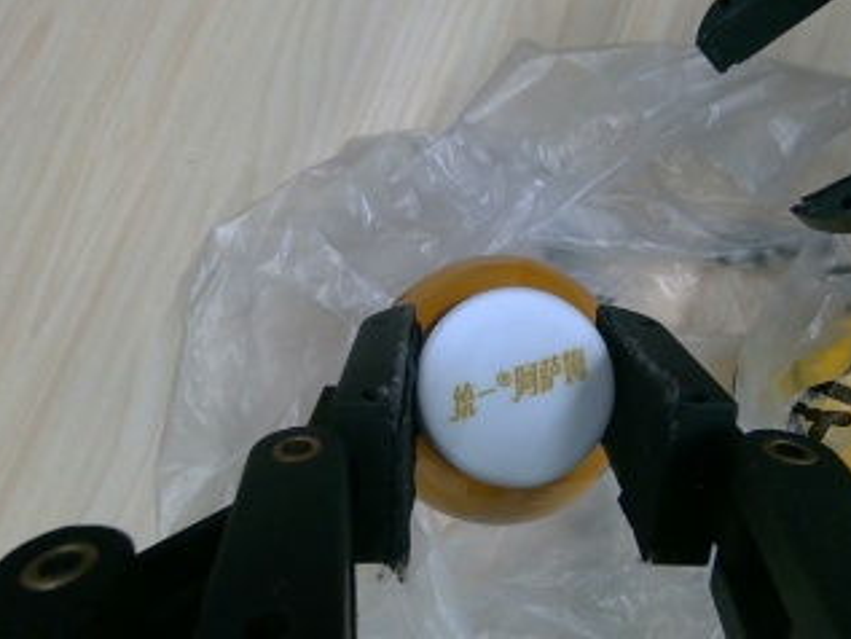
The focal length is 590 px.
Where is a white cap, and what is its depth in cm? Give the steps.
Position in the image: (516, 374)
Edges: (516, 288), (516, 487)
Size in pixels = 487 - 288 = 199 px
Real size ~ 3.1 cm
Distance from the camera = focal length * real size / size in pixels = 590 * 3.1 / 199 = 9.2 cm
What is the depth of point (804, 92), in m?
0.20
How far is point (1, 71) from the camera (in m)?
0.28
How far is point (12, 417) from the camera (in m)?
0.26
